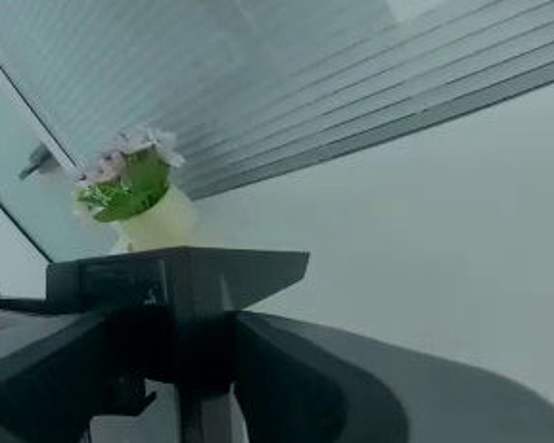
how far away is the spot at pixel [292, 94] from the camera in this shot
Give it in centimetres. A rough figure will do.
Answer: 38cm
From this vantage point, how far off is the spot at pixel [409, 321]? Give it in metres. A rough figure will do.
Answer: 0.25m
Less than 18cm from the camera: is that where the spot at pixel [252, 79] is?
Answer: no
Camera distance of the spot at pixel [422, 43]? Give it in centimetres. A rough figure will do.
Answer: 31cm
